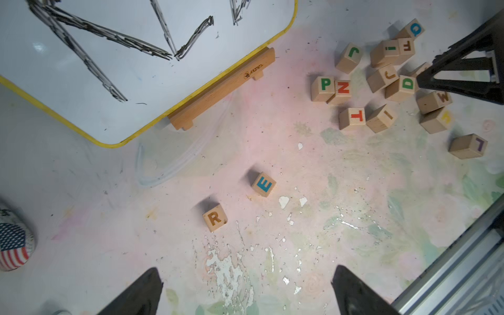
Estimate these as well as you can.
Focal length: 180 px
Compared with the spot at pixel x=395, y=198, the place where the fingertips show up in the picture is lower.
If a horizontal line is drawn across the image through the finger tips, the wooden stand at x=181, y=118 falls above it.
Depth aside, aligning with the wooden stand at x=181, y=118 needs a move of 9.5 centimetres to the left and 3.2 centimetres up.
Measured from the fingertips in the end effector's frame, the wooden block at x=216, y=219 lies 4.7 centimetres to the left, 10.4 centimetres down and 15.1 centimetres forward.
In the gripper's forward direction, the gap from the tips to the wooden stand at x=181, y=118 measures 20.0 centimetres.
